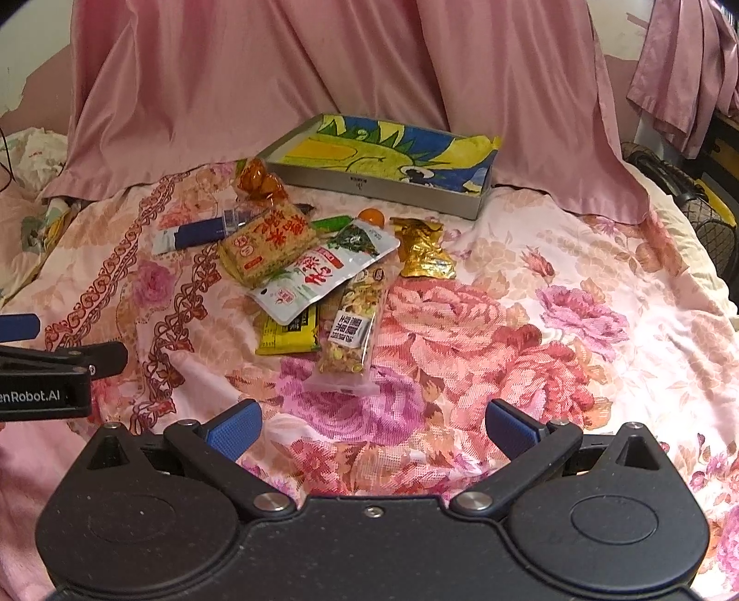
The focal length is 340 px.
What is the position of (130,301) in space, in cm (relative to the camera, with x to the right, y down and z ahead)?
(-28.6, -2.1, 33.6)

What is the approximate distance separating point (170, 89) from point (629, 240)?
2.884ft

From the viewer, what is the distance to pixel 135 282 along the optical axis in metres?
0.352

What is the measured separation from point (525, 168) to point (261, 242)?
19.22 inches

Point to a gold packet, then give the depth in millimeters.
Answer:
(423, 250), 386 millimeters

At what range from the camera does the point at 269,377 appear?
0.285 metres

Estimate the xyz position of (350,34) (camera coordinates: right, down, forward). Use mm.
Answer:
(-43, -534, 485)

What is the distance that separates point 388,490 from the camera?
22.2 centimetres

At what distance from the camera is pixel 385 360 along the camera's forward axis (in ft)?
0.983

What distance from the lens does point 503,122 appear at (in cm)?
53.6

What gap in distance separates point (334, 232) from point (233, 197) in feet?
0.632

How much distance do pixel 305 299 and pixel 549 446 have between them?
263mm

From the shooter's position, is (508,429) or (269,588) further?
(508,429)

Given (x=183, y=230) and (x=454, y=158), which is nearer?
(x=183, y=230)

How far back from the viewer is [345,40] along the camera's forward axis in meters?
0.492

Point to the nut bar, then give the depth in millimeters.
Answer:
(354, 333), 280 millimeters

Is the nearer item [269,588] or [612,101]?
[269,588]

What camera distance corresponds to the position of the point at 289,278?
0.324 metres

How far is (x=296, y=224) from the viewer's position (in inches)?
14.81
